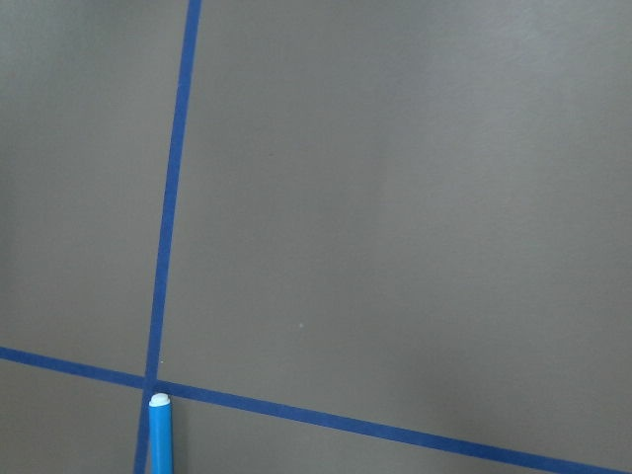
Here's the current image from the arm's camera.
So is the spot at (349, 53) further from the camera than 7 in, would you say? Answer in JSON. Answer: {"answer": true}
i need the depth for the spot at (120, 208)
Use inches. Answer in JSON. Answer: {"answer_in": 16.3}
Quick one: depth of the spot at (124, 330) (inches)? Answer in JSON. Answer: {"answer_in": 16.2}
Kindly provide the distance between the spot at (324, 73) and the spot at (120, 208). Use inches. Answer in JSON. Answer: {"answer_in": 8.6}
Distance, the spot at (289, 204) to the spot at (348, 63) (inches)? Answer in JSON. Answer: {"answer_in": 5.0}
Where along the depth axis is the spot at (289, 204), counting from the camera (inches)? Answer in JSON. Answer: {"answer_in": 15.1}
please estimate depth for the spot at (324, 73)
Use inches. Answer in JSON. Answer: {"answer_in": 14.9}
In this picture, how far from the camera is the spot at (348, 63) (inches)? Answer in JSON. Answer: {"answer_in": 14.8}
